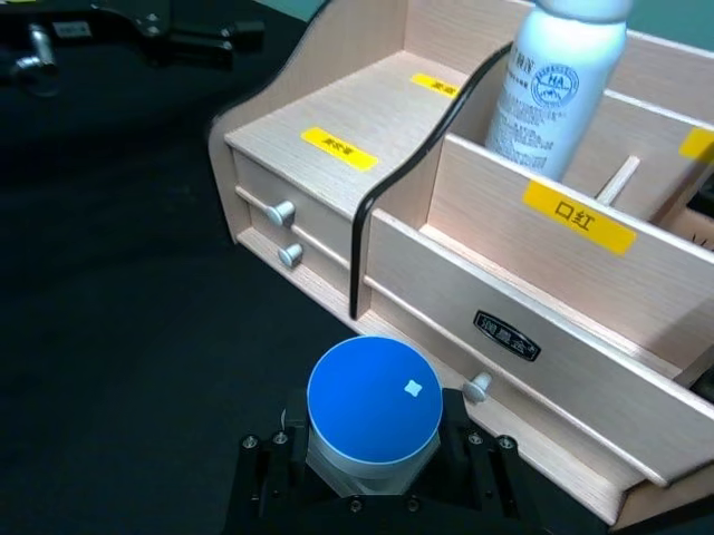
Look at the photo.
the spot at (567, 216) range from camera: 20cm.
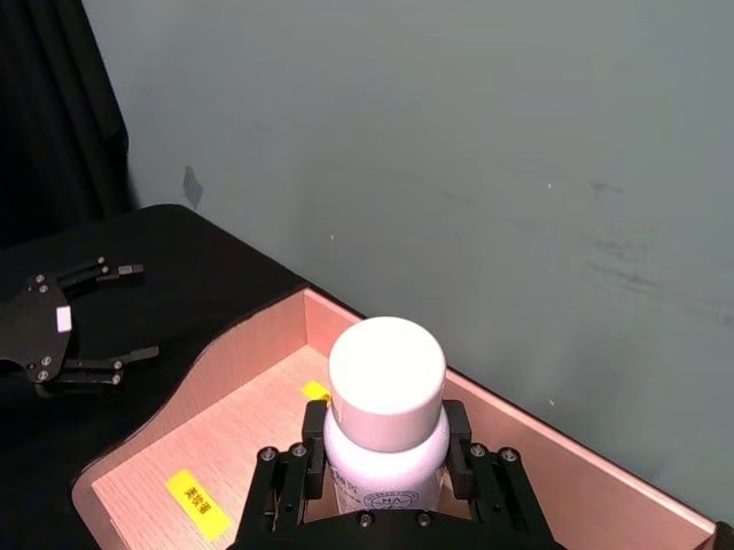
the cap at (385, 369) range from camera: 13cm.
